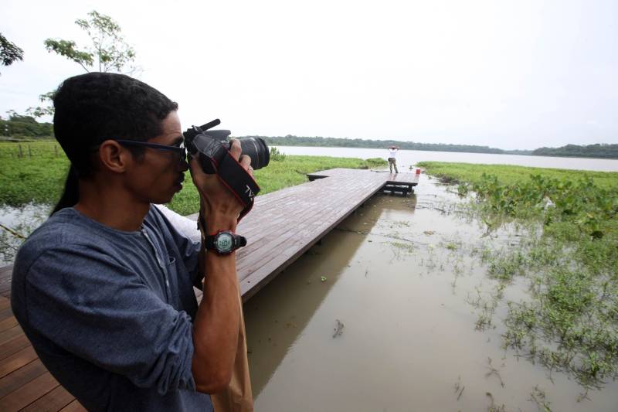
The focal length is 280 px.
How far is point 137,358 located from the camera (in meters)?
0.57

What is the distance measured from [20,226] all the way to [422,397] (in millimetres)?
5750

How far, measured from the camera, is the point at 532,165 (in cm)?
2956

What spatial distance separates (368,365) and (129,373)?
88.0 inches

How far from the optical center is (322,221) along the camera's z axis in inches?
175

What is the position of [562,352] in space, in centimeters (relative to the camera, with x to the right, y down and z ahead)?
(231, 133, 259)

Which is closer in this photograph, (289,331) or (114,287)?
(114,287)

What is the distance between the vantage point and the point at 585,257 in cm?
454

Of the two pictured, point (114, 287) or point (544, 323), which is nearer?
point (114, 287)

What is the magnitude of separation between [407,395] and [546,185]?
11510 millimetres

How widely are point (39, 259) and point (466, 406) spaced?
2618 mm

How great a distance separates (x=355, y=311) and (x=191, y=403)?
250 cm

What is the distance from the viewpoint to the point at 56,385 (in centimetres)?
150

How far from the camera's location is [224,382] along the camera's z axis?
2.26 ft

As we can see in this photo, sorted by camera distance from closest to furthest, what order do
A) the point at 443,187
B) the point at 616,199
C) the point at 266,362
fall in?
the point at 266,362 → the point at 616,199 → the point at 443,187

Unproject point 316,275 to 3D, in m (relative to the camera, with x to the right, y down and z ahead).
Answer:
(0.10, 0.94, 3.86)

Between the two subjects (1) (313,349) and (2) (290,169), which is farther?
(2) (290,169)

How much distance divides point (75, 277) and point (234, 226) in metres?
0.37

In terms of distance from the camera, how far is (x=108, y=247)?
0.64 metres

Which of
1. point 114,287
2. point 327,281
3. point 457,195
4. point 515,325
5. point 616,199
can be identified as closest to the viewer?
point 114,287

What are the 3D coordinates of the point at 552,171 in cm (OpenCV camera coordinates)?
(1856, -265, 2169)

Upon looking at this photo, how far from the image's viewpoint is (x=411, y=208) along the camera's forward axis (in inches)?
307

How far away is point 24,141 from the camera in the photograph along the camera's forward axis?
22875 millimetres
